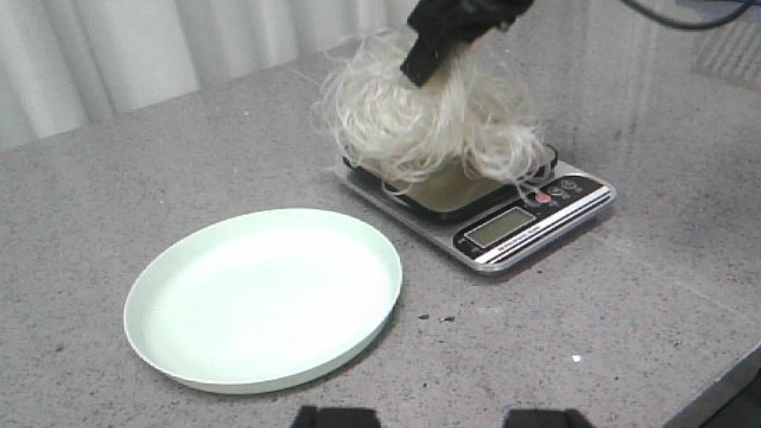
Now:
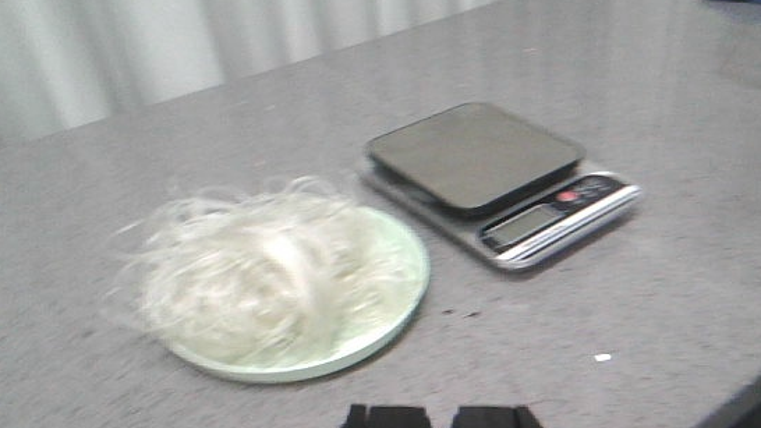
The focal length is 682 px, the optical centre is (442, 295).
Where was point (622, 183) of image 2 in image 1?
[599, 183]
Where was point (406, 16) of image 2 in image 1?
[382, 16]
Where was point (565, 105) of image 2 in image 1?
[540, 106]
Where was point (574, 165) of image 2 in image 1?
[551, 166]
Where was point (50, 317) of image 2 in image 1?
[22, 332]
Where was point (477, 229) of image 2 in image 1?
[453, 233]
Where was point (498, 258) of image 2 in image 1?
[474, 262]
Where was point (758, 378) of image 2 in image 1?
[731, 377]
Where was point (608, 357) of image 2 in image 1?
[581, 358]
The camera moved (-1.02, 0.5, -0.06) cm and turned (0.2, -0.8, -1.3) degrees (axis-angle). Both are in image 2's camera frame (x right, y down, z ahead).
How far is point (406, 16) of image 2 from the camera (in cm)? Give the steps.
Same point in image 1: (382, 16)
Lens distortion: small
Without the rotation = (382, 16) rotated by (-0.2, 0.8, 1.3) degrees = (398, 18)
Parallax in x = 398 - 406 = -8 px, too small to triangulate
Depth ~ 90.3 cm
